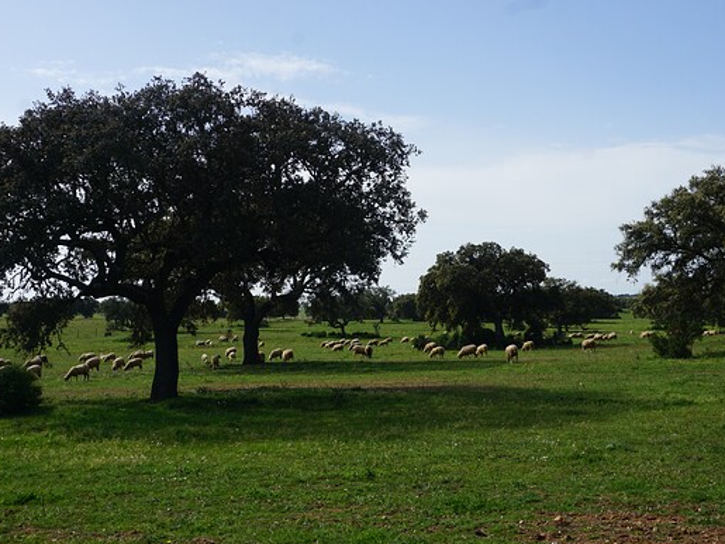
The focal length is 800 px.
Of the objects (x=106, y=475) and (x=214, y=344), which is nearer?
(x=106, y=475)

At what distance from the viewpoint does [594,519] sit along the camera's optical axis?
9638 mm

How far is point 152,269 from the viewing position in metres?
28.2

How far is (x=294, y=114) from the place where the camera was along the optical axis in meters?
26.8

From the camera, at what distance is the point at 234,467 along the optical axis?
13964 mm

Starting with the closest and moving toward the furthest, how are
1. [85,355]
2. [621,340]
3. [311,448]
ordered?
[311,448]
[85,355]
[621,340]

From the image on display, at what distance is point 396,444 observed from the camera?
626 inches

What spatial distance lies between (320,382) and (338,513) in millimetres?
22931

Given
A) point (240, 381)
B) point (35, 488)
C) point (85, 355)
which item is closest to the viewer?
point (35, 488)

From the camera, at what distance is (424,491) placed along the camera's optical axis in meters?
11.5

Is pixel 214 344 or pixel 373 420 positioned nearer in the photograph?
pixel 373 420

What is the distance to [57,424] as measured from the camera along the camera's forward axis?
20545mm

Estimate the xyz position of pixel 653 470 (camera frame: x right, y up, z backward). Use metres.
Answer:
(4.61, -3.13, -12.40)

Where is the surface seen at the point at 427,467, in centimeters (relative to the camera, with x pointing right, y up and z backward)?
(109, -328, -1336)

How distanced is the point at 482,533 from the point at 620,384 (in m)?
19.7

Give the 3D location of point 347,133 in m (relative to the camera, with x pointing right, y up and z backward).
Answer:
(-0.50, 4.60, -26.77)

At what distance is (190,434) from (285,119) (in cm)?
1183

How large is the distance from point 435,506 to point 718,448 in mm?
6400

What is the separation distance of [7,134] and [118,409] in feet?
28.7

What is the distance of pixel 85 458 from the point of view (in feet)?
50.6

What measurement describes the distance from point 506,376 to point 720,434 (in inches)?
682

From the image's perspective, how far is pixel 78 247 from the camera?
25.5 meters

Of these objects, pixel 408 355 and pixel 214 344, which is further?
pixel 214 344
